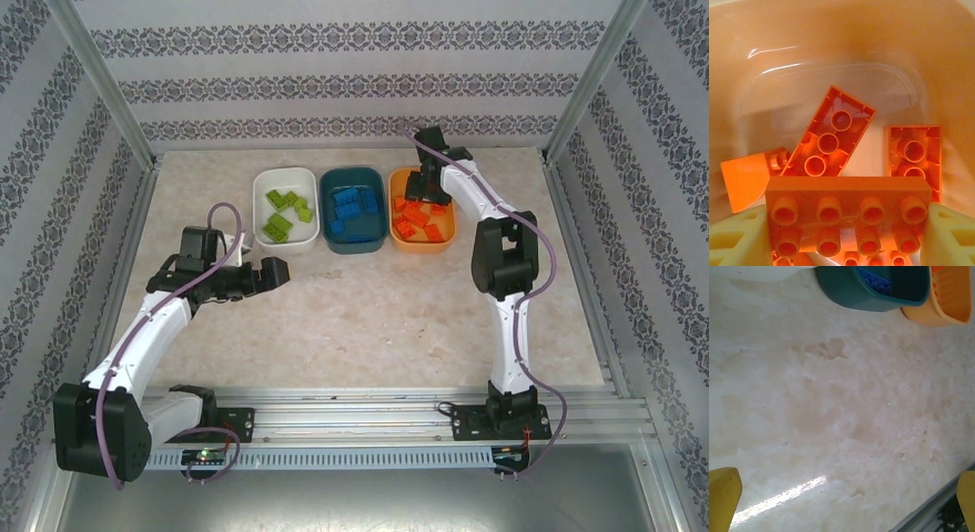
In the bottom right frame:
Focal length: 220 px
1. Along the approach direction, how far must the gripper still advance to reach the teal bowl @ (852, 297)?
20.5 centimeters in the pointing direction.
